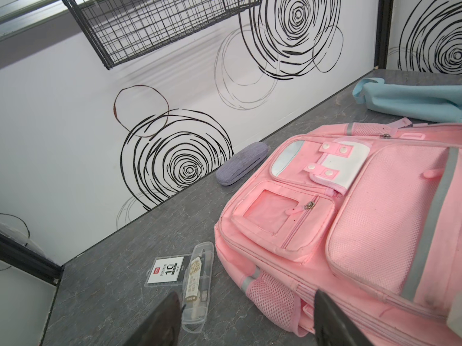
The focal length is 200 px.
Operator: What's the camera depth reading for the bag at x=380, y=214?
a. 15.1 centimeters
b. 23.0 centimeters
Robot: b
Operator: In this wrist-cam shot, is the white card at x=166, y=270 right of the fingers?
a. No
b. Yes
Robot: a
Operator: How far should the end effector advance along its axis to be level with the white card at x=166, y=270?
a. 13.9 centimeters
b. 22.6 centimeters
c. 36.8 centimeters
Robot: b
Operator: Which way is the bag at x=380, y=214 from the gripper, left or right?
a. right
b. left
Robot: a
